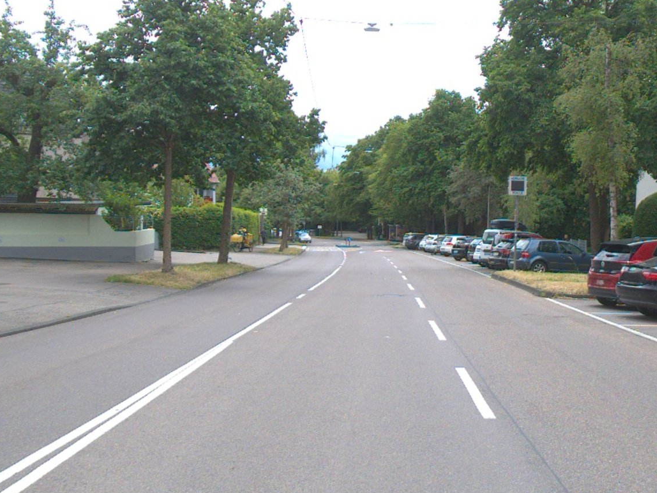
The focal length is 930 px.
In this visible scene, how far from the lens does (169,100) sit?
25.6 m

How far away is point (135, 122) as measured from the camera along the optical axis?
2550 cm

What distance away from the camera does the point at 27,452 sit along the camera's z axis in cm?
692

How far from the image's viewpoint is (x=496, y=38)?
146 feet

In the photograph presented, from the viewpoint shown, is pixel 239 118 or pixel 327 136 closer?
pixel 239 118

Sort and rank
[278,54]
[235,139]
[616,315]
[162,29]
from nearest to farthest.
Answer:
[616,315] < [162,29] < [235,139] < [278,54]

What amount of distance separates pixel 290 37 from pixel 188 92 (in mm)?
11970

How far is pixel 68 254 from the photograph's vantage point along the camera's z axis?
38.0 metres

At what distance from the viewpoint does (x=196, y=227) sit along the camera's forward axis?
211 ft

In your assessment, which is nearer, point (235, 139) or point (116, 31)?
point (116, 31)

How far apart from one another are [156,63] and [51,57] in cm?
1307

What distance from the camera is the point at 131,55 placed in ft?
91.3

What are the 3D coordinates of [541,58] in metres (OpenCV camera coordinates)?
(8.80, -7.43, 37.89)

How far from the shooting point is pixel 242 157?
33.9 meters

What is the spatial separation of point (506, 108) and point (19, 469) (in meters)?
32.6

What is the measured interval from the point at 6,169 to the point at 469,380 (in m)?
30.3

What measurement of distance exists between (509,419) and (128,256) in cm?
3264

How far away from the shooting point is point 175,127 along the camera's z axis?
25.9 meters

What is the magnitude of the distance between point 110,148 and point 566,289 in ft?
44.2

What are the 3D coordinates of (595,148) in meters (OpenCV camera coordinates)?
(8.55, -3.00, 29.22)

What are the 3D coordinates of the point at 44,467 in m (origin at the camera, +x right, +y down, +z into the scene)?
(-1.89, 1.41, 6.44)

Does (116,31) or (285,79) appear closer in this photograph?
(116,31)

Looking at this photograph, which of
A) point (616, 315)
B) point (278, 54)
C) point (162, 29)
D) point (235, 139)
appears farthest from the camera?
point (278, 54)
